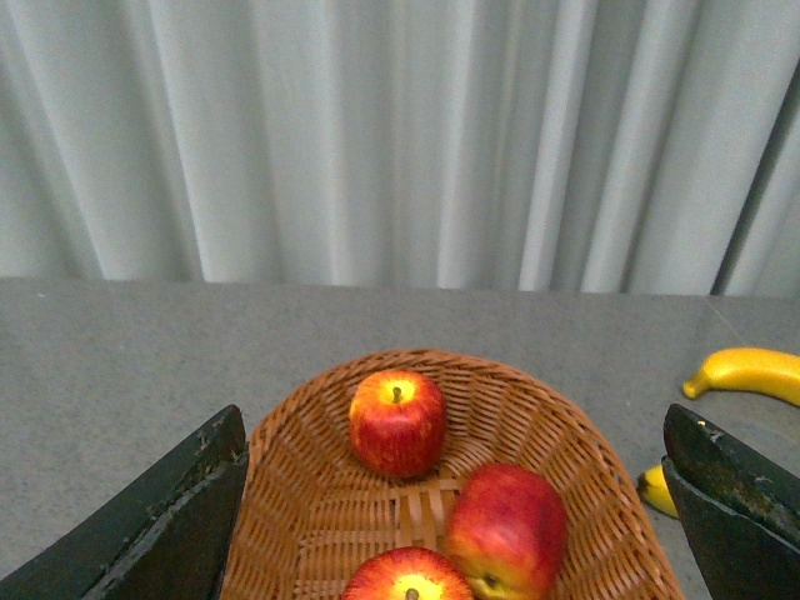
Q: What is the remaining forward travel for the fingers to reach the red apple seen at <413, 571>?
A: 6.8 centimetres
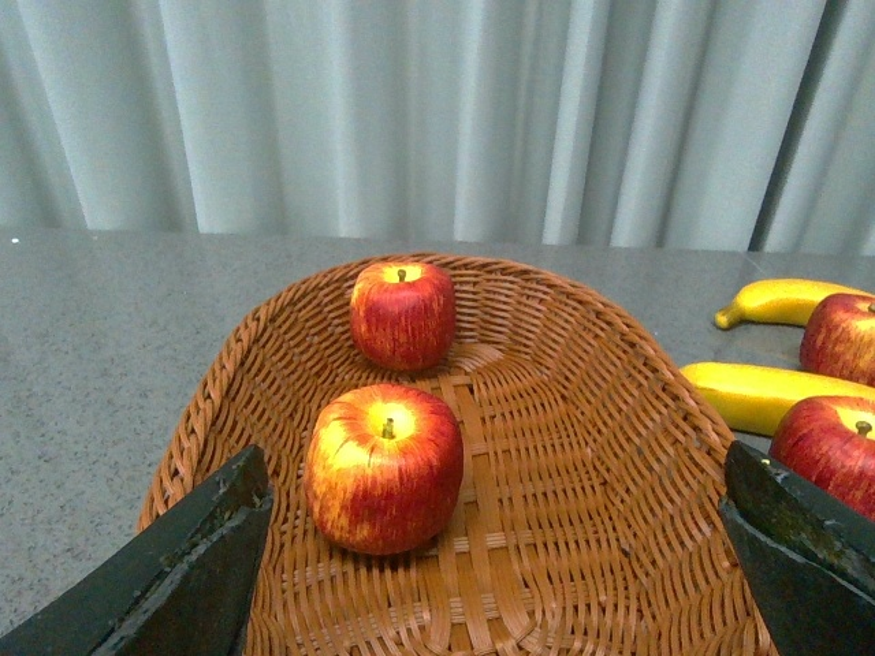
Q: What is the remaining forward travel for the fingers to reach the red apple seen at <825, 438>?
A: 11.7 centimetres
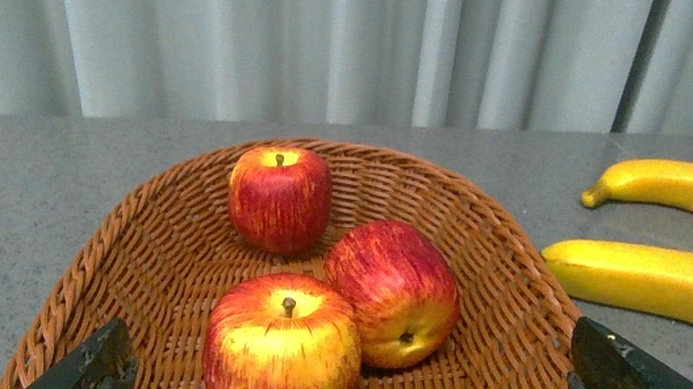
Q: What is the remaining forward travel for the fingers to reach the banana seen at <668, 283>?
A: 18.1 centimetres
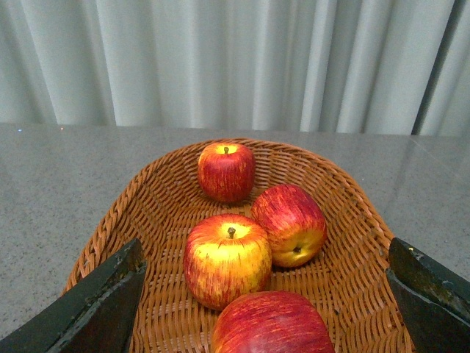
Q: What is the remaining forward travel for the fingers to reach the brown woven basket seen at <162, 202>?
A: 19.8 centimetres
